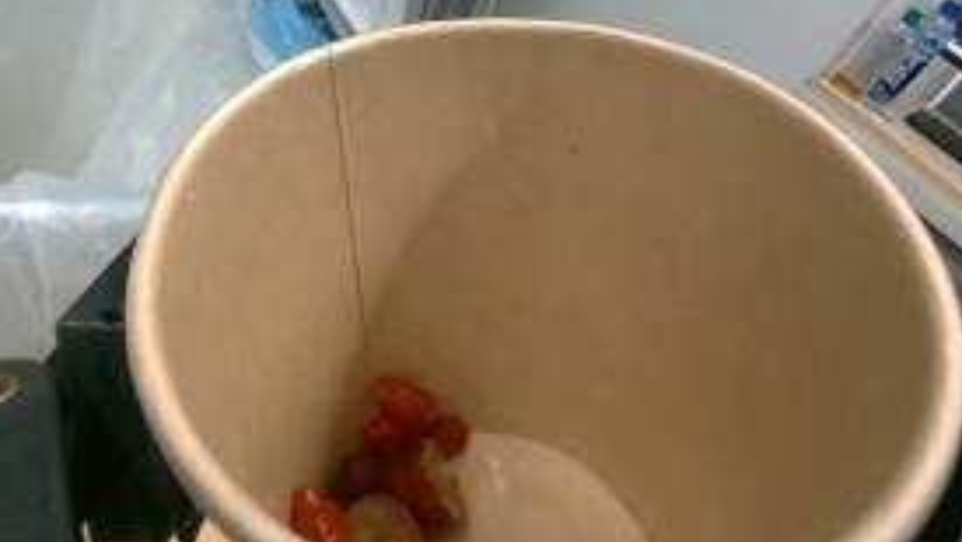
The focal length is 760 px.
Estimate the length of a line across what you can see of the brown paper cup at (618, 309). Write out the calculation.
Actual span ≈ 7.3 cm
Edge pixels: (127, 309), (956, 309)
Span in pixels = 956 - 127 = 829 px
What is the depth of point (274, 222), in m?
0.093
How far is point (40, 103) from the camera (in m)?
0.315
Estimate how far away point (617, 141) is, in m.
0.107
